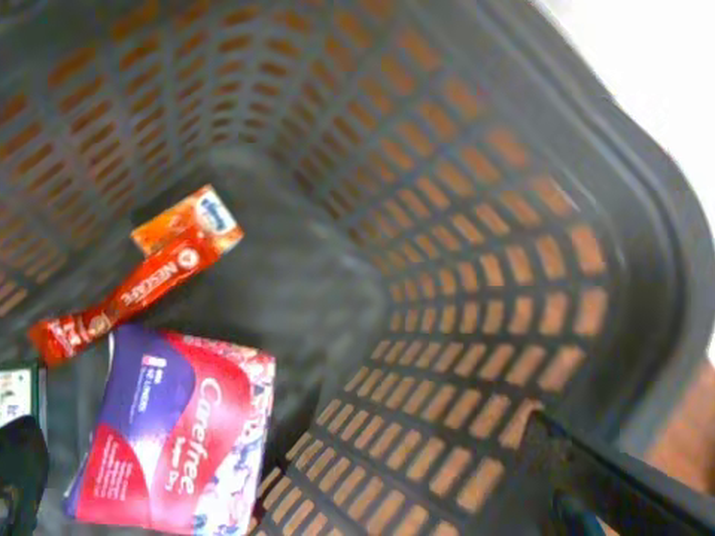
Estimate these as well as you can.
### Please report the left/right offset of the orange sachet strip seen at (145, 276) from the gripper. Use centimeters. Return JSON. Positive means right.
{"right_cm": -11}

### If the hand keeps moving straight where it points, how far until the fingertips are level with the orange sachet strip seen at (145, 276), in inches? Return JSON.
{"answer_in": 10}

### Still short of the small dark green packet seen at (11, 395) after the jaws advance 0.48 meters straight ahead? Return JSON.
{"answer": false}

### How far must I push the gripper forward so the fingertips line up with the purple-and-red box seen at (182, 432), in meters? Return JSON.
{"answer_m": 0.18}

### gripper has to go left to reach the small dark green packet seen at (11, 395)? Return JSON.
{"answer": true}

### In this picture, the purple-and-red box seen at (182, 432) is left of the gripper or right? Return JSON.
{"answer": "left"}

